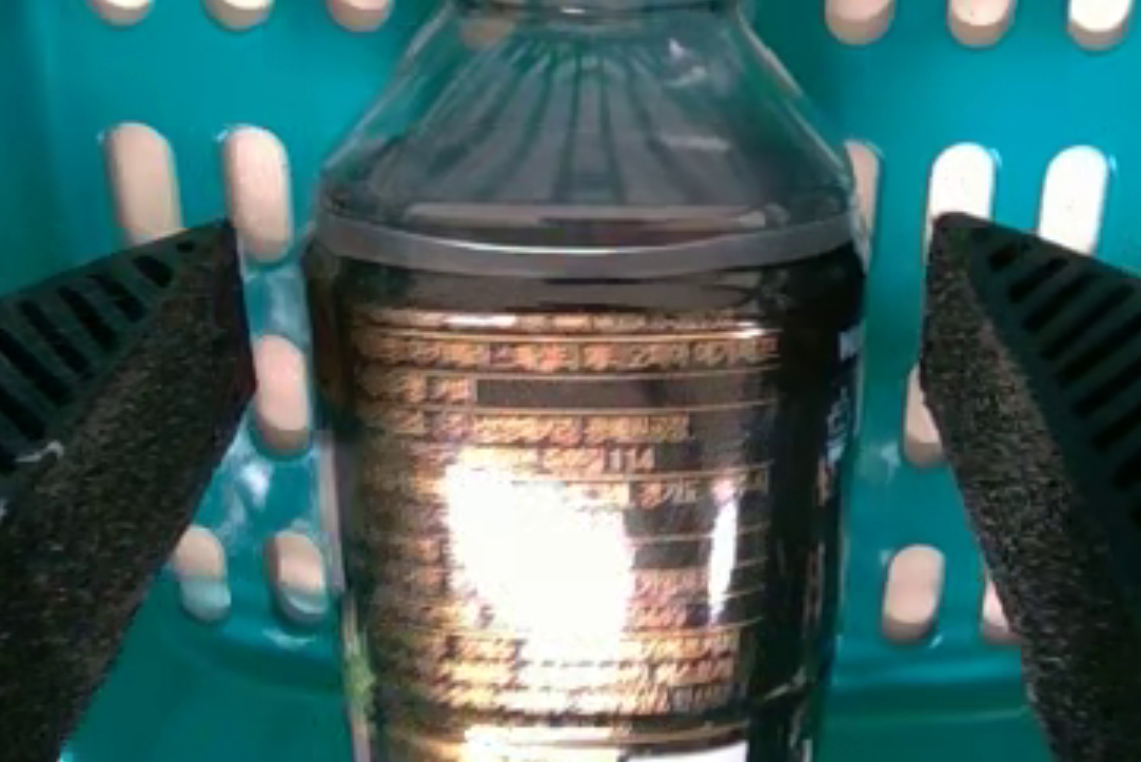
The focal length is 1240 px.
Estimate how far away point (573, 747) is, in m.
0.13
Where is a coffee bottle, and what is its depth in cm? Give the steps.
Position in the image: (576, 592)
Edge pixels: (317, 404), (854, 404)
Size in the image = 854 - 317 = 537 px
True size ≈ 5.8 cm
Depth = focal length × true size / size in the image = 1240 × 5.8 / 537 = 13.4 cm
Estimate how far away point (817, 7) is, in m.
0.19
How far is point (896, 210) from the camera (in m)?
0.20
